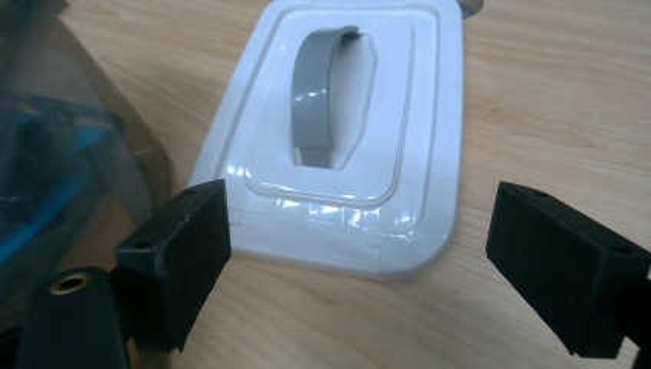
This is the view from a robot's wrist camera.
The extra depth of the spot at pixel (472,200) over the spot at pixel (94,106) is 31 mm.
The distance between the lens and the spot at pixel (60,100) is 140 mm.
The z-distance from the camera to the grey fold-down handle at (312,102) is 196 mm.
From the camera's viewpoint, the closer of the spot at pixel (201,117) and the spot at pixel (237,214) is the spot at pixel (237,214).
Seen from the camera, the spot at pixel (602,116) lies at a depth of 209 mm.
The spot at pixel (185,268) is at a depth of 72 mm.
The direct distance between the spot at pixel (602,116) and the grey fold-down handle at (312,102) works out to 183 mm.
